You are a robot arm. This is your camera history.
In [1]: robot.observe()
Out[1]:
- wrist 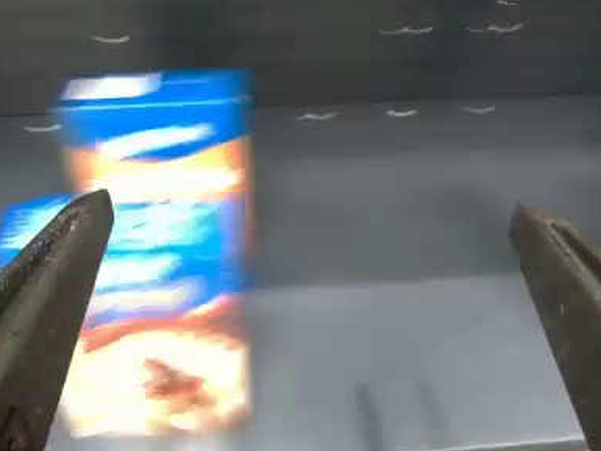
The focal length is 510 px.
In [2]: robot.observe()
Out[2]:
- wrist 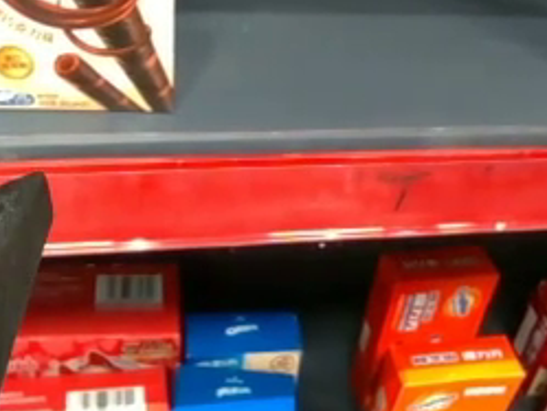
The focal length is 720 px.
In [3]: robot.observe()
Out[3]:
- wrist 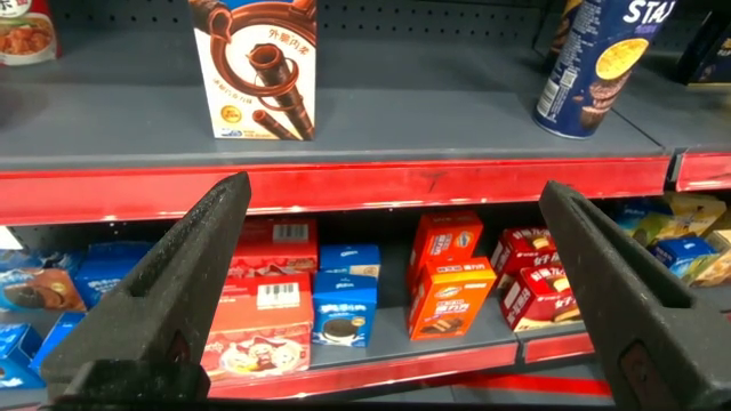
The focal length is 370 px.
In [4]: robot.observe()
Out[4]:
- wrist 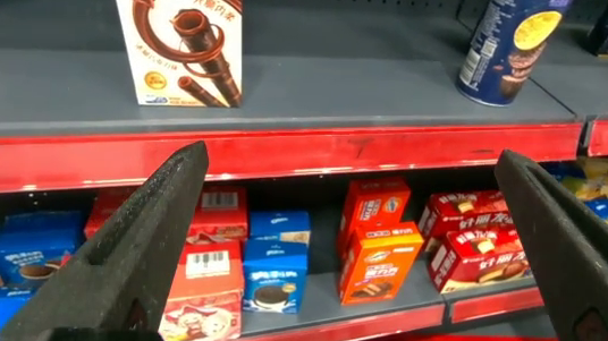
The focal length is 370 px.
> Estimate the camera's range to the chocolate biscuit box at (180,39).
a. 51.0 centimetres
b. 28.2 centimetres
b
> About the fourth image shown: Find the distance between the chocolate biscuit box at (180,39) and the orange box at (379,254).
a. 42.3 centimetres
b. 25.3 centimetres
a
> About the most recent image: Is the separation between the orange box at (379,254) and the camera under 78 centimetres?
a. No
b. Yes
b
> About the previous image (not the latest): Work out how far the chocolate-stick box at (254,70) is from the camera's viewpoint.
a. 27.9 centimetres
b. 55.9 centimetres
a
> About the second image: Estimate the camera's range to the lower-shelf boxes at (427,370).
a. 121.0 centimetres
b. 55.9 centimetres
b
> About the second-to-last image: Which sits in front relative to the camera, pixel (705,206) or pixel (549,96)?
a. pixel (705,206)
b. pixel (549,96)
b
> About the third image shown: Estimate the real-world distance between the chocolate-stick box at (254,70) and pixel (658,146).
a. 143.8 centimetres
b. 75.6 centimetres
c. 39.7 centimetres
c
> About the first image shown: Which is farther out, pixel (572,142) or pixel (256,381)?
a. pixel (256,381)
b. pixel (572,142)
b
